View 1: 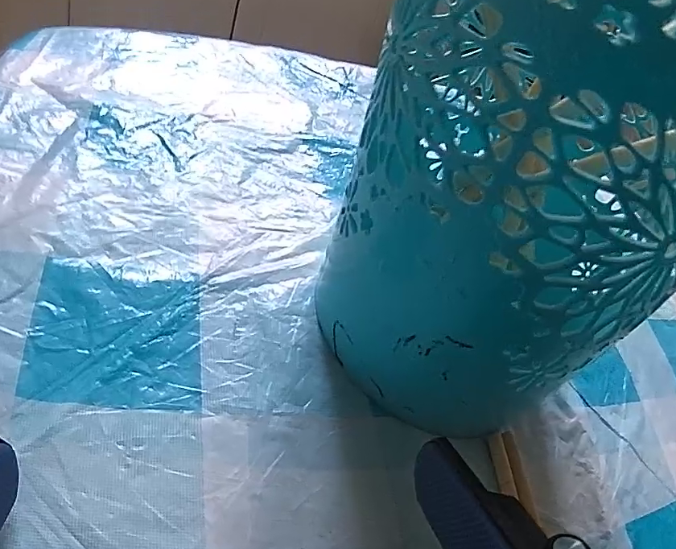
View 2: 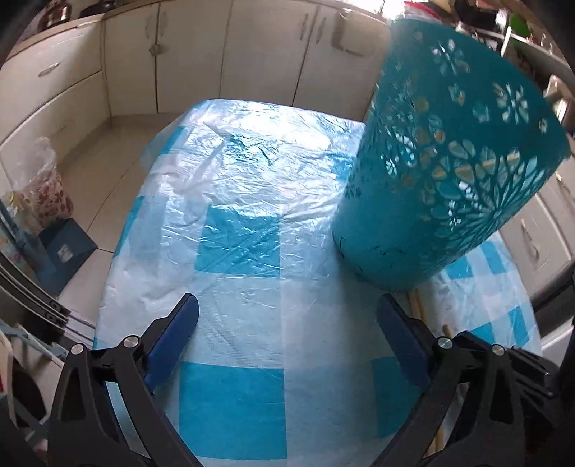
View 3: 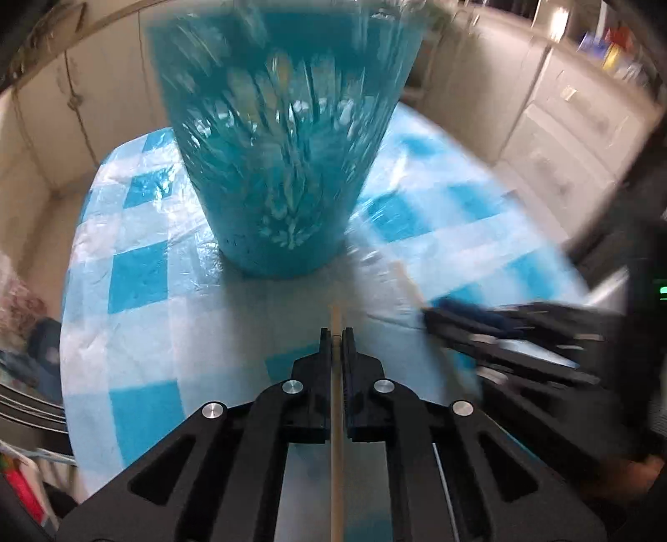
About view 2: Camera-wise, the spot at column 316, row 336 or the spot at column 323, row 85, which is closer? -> the spot at column 316, row 336
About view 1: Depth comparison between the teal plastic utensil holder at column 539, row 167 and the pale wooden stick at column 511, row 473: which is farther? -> the pale wooden stick
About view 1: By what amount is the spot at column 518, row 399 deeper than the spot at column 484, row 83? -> approx. 0.050 m
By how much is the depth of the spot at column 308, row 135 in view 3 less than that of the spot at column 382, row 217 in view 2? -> 0.029 m
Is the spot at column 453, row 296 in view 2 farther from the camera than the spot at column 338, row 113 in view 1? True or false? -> false
